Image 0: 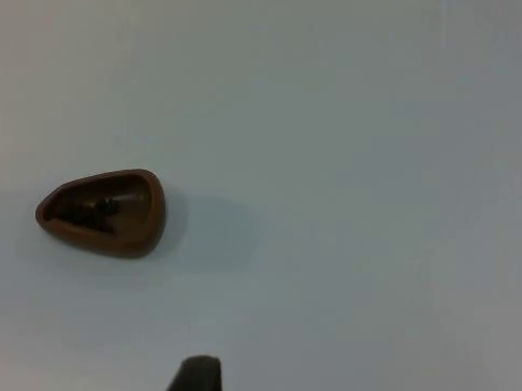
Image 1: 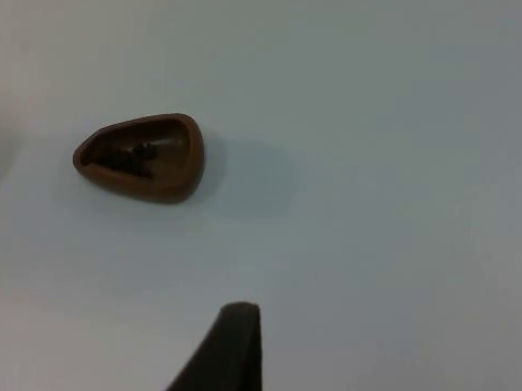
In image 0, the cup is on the left.
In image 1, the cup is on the left.
